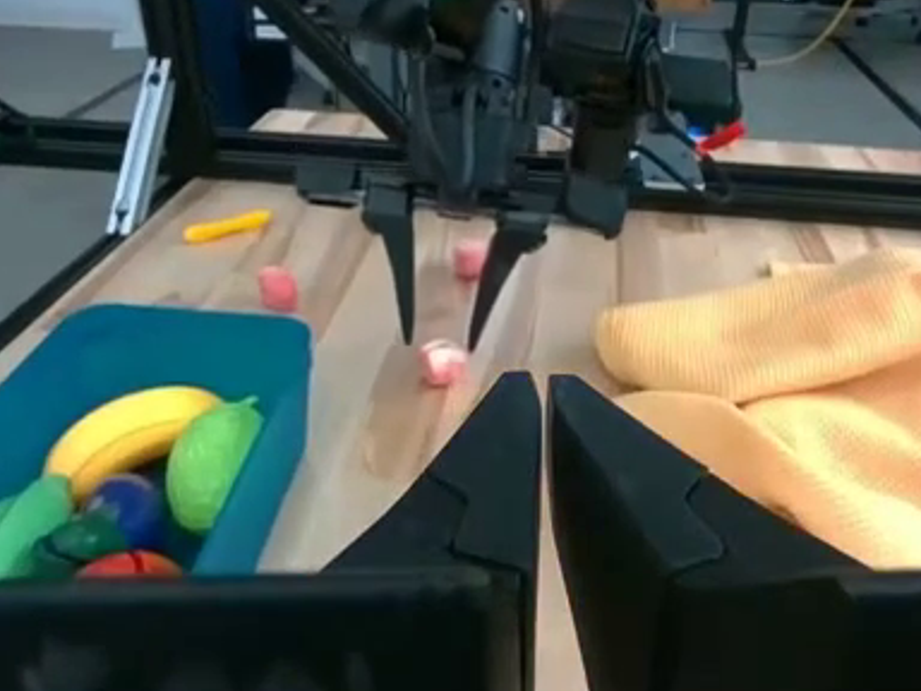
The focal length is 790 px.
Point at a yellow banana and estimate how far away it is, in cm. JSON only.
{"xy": [123, 435], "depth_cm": 35.9}
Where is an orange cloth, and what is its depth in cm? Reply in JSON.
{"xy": [912, 394], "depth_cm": 41.0}
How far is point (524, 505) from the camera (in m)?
0.069
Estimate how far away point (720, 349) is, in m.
0.430
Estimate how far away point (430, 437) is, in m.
0.416
